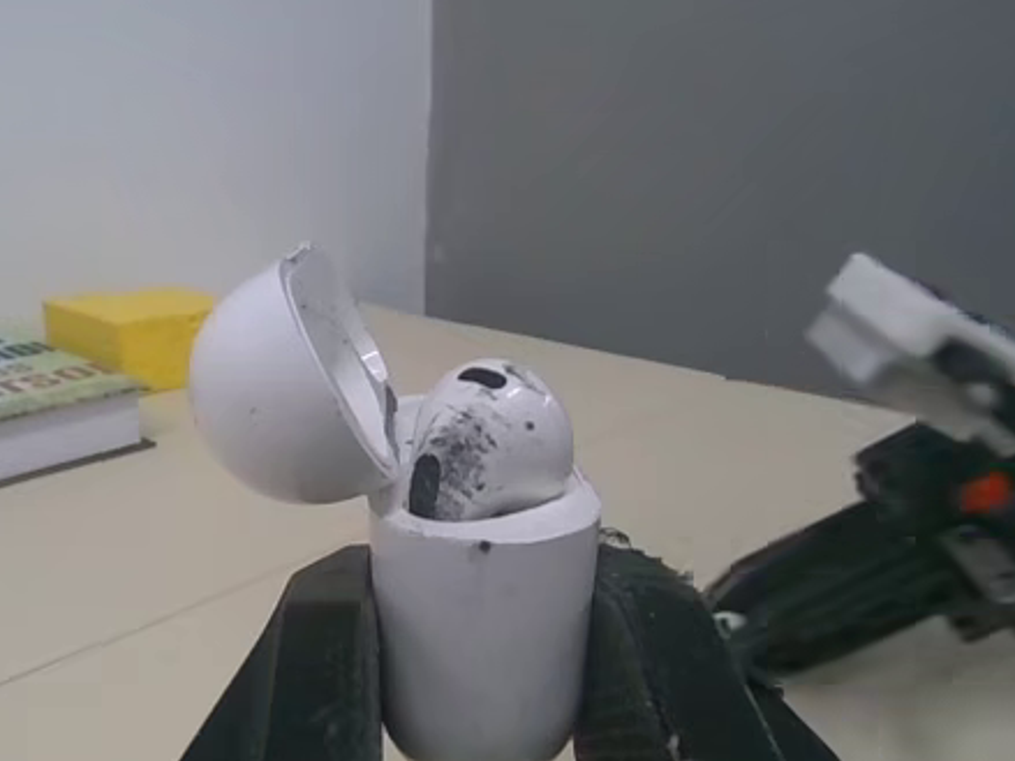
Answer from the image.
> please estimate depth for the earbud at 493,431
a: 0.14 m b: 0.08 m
b
